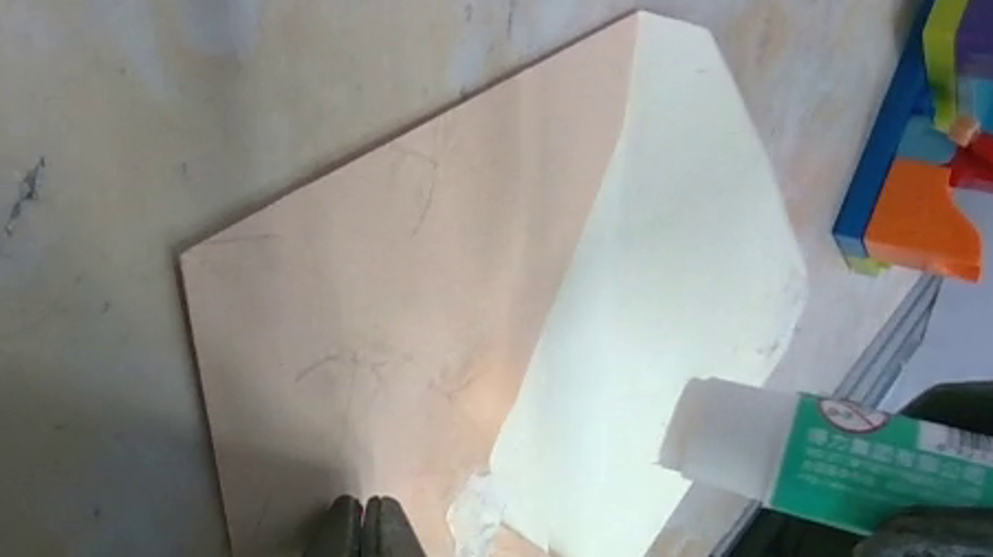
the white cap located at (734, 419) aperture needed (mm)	17
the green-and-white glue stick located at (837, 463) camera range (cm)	14
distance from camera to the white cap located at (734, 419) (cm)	15
